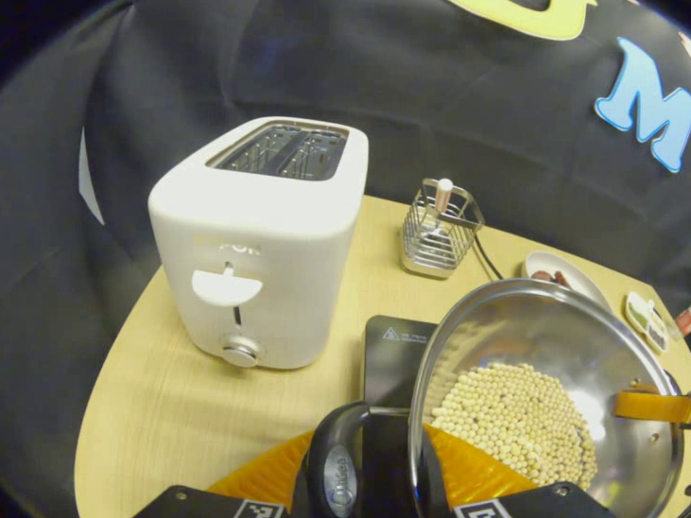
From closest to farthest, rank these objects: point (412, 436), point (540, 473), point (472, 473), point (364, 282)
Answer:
1. point (472, 473)
2. point (412, 436)
3. point (540, 473)
4. point (364, 282)

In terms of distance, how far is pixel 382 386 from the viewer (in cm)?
20.7

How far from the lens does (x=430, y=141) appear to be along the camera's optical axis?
0.49m

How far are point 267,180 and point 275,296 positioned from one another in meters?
0.08

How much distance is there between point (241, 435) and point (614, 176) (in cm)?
87.0

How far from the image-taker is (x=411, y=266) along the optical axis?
408 millimetres

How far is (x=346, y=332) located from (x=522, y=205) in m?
0.52

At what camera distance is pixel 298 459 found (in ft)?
0.33

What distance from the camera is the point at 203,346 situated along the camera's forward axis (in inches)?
9.51

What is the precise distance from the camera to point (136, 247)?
623 millimetres

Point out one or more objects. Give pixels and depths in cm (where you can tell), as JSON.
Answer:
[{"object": "white toaster", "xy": [261, 237], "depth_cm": 15.4}, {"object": "black induction cooktop", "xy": [398, 351], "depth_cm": 23.7}, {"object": "shiny steel pot", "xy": [554, 332], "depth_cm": 22.7}, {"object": "wire basket", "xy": [440, 228]}]

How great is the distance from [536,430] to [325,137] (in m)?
0.37

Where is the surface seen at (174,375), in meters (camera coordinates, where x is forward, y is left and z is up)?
(0.224, 0.160, -0.114)

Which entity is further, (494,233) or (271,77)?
(494,233)

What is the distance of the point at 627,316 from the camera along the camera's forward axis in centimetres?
44.3

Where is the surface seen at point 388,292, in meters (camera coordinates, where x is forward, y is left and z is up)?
(0.370, -0.053, -0.047)

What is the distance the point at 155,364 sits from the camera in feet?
0.75

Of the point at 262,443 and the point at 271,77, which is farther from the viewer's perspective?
the point at 271,77
